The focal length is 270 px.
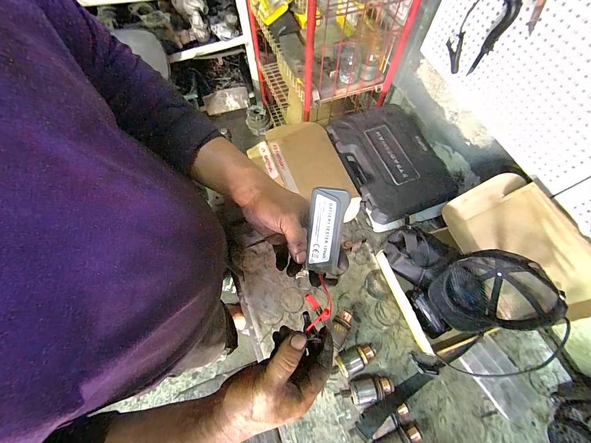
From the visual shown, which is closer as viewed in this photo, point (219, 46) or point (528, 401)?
point (528, 401)

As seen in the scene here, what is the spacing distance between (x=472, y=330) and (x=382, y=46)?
0.829m

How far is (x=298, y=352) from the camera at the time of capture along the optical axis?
0.271 metres

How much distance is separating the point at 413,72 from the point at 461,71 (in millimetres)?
228

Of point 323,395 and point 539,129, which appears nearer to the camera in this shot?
point 539,129

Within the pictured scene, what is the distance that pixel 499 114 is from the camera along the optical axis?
601 millimetres

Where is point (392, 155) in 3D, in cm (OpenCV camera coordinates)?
(29.4, -20.1, 80.7)

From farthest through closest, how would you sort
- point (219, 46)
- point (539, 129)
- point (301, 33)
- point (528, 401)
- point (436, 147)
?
point (219, 46) > point (301, 33) > point (436, 147) > point (528, 401) > point (539, 129)

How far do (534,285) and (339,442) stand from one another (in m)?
0.574

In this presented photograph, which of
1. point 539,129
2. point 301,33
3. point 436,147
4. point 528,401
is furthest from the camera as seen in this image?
point 301,33

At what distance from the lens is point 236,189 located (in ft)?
1.151

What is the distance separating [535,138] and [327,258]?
54.2cm

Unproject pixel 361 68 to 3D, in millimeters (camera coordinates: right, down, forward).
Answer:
(211, -493, 855)

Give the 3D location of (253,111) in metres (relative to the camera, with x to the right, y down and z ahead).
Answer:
(-0.236, -0.616, 1.492)

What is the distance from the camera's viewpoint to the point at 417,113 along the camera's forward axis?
2.974 ft

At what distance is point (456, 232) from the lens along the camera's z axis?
71.7cm

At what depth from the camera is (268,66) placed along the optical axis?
1.335 meters

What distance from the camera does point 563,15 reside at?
17.27 inches

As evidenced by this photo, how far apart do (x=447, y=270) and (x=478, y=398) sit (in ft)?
1.057

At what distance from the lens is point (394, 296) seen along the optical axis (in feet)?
2.363

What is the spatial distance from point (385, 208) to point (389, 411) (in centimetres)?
49.1

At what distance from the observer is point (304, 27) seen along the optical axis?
1011 millimetres

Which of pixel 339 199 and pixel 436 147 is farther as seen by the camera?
pixel 436 147
